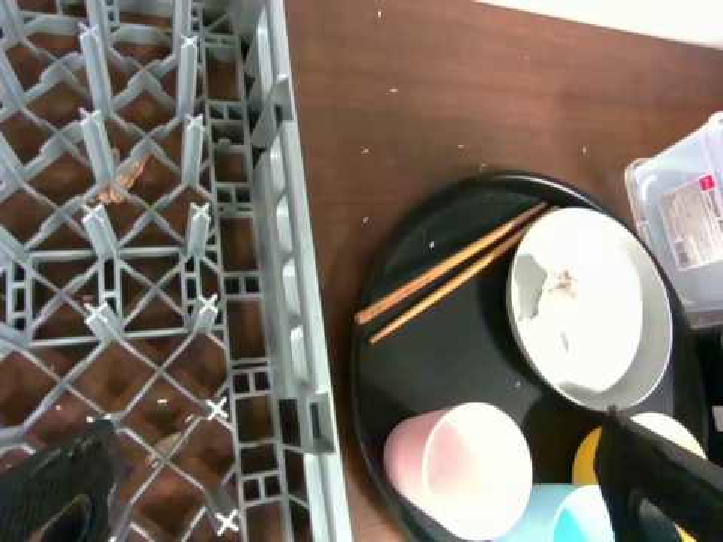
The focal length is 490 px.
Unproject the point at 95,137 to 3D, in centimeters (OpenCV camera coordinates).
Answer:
(-15.1, -7.6, 27.7)

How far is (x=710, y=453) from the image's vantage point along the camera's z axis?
0.468 m

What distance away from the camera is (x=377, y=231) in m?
0.409

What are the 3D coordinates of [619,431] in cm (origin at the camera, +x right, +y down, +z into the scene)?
(4.7, 2.9, 8.8)

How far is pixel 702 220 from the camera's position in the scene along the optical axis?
46.0 cm

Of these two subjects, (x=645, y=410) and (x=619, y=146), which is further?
(x=619, y=146)

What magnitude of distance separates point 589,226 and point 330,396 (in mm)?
335

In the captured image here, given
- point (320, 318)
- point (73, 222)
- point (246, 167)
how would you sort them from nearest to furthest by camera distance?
point (320, 318) < point (73, 222) < point (246, 167)

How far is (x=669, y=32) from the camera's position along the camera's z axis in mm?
634

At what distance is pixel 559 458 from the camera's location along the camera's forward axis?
412 mm

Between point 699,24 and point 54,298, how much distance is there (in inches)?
30.82

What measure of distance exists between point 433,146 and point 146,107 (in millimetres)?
243

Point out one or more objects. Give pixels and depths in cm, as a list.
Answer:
- rack grid [127,172]: 33.6 cm

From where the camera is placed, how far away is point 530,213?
462 mm

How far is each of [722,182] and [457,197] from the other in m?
0.241

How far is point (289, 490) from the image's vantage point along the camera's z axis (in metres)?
0.316

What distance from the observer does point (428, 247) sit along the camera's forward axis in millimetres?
418

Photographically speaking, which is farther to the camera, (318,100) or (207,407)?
(318,100)
